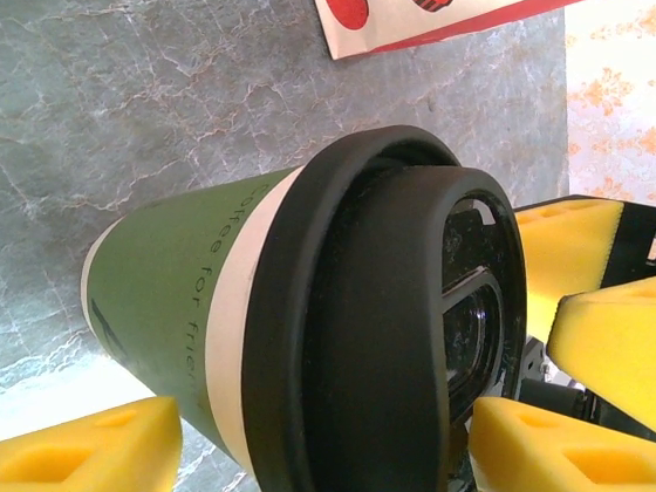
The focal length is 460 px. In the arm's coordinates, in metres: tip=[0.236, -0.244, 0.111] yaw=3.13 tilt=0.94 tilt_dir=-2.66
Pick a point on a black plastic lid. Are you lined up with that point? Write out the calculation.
Black plastic lid: pixel (394, 341)
Where the gripper would land if lowered vertically: (101, 340)
Gap right in the picture ≈ -0.012 m (as if seen from straight overhead; perspective puts the point's pixel right of the landing spot)
Gap up in the picture ≈ 0.023 m
Picture right, in the arm's axes = (cos(yaw), sin(yaw)) = (cos(3.13), sin(3.13)) = (-1.000, 0.012)
Picture up, in the arm's axes = (-sin(yaw), cos(yaw)) = (-0.012, -1.000)
Move = gap right · picture right + gap up · picture up = -0.012 · (-1.000, 0.012) + 0.023 · (-0.012, -1.000) = (0.012, -0.023) m
Target = tip + move = (0.236, -0.244) + (0.012, -0.023) = (0.248, -0.267) m
Length of the move = √(0.012² + (-0.023)²) = 0.026 m
Lined up (within 0.02 m)? 0.026 ≥ 0.02, so no
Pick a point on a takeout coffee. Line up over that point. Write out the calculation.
Takeout coffee: pixel (183, 306)
Where the gripper would land if lowered vertically: (101, 340)
Gap right in the picture ≈ -0.019 m (as if seen from straight overhead; perspective puts the point's pixel right of the landing spot)
Gap up in the picture ≈ 0.025 m
Picture right, in the arm's axes = (cos(yaw), sin(yaw)) = (cos(3.13), sin(3.13)) = (-1.000, 0.012)
Picture up, in the arm's axes = (-sin(yaw), cos(yaw)) = (-0.012, -1.000)
Move = gap right · picture right + gap up · picture up = -0.019 · (-1.000, 0.012) + 0.025 · (-0.012, -1.000) = (0.019, -0.025) m
Target = tip + move = (0.236, -0.244) + (0.019, -0.025) = (0.255, -0.269) m
Length of the move = √(0.019² + (-0.025)²) = 0.031 m
Lined up already (within 0.02 m)? 0.031 ≥ 0.02, so no
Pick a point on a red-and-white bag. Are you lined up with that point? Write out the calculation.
Red-and-white bag: pixel (476, 1)
Where the gripper would land if lowered vertically: (101, 340)
Gap right in the picture ≈ 0.121 m
Gap up in the picture ≈ 0.129 m
Picture right, in the arm's axes = (cos(yaw), sin(yaw)) = (cos(3.13), sin(3.13)) = (-1.000, 0.012)
Picture up, in the arm's axes = (-sin(yaw), cos(yaw)) = (-0.012, -1.000)
Move = gap right · picture right + gap up · picture up = 0.121 · (-1.000, 0.012) + 0.129 · (-0.012, -1.000) = (-0.123, -0.128) m
Target = tip + move = (0.236, -0.244) + (-0.123, -0.128) = (0.113, -0.372) m
Length of the move = √((-0.123)² + (-0.128)²) = 0.178 m
Lined up (within 0.02 m)? 0.178 ≥ 0.02, so no
